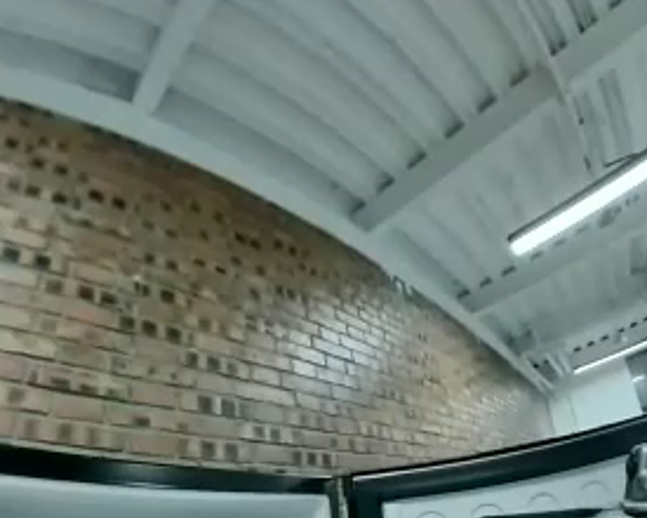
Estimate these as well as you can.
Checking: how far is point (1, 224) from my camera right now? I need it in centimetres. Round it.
68 cm

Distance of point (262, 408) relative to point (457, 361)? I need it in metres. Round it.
2.06 m

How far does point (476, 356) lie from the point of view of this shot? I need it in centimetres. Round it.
316 cm

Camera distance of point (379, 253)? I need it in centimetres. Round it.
239 cm

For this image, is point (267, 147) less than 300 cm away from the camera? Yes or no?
yes

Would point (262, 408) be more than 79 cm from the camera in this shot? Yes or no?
yes

